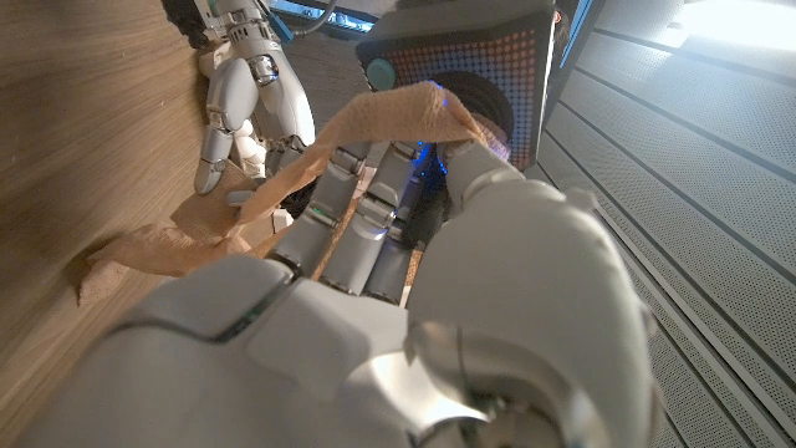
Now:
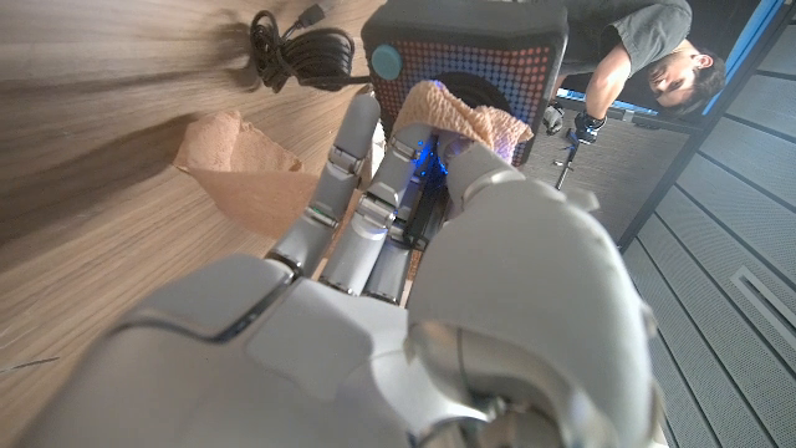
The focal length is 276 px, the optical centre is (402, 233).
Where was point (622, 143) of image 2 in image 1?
hidden
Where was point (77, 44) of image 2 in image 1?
out of view
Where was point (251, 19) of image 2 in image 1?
out of view
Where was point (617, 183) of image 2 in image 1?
hidden
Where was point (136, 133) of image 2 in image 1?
out of view
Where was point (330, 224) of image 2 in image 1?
moved
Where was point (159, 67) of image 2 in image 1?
out of view
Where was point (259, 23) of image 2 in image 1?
out of view
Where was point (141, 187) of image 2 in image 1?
out of view
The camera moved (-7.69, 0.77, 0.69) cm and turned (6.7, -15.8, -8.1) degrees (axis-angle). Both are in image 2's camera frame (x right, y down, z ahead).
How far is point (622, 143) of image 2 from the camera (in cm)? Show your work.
In image 1: hidden, so can't triangulate
Depth by eye ~ 219.8 cm
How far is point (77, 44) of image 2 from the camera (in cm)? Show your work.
In image 1: out of view, so can't triangulate
Depth by eye ~ 17.1 cm
